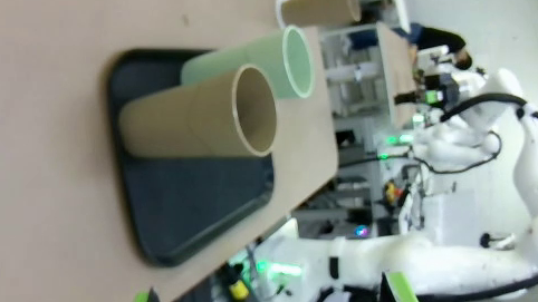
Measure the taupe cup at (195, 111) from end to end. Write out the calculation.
Physical size ≈ 16.8 cm
Opposite edges: (119, 112), (276, 110)
Size in the image = √((276 - 119)² + (112 - 110)²) = 157 px
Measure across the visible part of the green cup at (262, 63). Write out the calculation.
Physical size ≈ 17.0 cm
Opposite edges: (182, 67), (312, 61)
Size in the image = √((312 - 182)² + (67 - 61)²) = 130 px
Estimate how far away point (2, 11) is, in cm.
31.7
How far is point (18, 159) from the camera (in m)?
0.327
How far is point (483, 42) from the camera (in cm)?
395.7
